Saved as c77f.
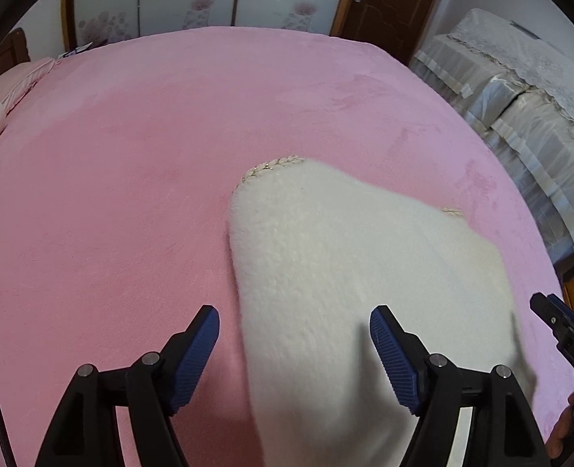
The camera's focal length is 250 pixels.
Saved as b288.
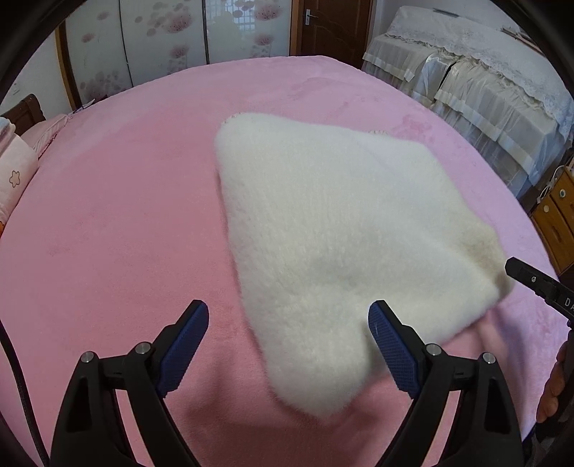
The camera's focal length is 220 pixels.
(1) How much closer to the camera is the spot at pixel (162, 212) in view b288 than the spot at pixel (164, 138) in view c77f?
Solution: 64 mm
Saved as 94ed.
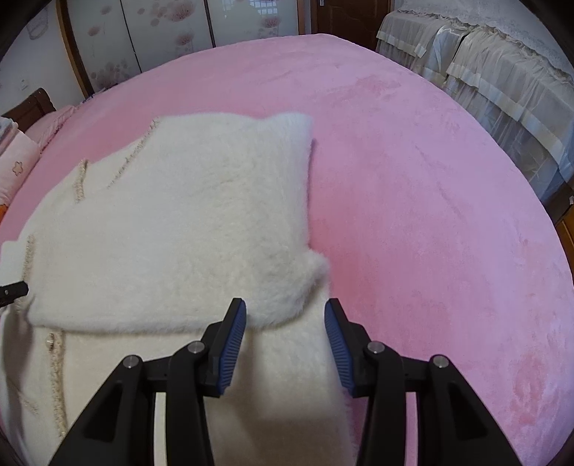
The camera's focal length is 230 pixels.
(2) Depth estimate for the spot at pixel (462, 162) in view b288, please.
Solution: 344 mm
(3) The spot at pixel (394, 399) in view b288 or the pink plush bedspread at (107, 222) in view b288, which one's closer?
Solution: the spot at pixel (394, 399) in view b288
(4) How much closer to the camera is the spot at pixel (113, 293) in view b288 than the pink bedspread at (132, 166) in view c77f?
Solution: 90 mm
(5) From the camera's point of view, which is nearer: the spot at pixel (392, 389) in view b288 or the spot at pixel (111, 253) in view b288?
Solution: the spot at pixel (392, 389) in view b288
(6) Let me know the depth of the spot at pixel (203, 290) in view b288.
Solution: 187 mm
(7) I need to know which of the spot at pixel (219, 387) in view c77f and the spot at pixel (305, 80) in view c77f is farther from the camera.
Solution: the spot at pixel (305, 80) in view c77f
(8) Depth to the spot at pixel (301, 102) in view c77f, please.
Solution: 403 mm
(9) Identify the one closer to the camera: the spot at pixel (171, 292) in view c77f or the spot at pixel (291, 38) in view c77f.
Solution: the spot at pixel (171, 292) in view c77f
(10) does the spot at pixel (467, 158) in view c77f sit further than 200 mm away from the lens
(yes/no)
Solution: yes
